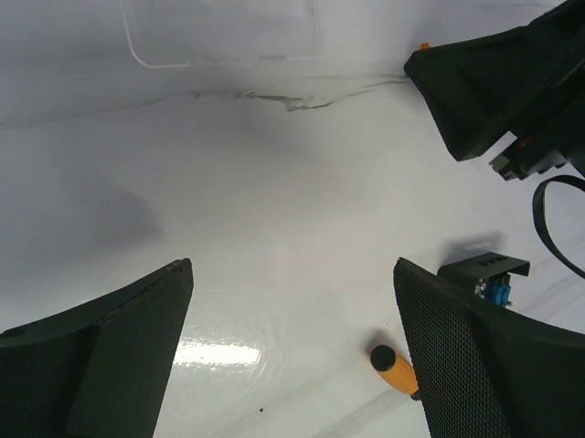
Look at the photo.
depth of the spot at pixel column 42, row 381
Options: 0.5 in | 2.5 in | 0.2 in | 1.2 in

2.5 in

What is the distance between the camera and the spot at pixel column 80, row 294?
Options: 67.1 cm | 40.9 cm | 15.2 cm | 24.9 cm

15.2 cm

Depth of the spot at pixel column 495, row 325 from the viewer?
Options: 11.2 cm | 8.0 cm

8.0 cm

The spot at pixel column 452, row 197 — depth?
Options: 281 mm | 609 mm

281 mm

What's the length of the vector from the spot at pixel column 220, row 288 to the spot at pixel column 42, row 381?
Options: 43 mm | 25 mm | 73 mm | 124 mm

124 mm

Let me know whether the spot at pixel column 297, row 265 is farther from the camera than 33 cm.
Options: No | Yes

No

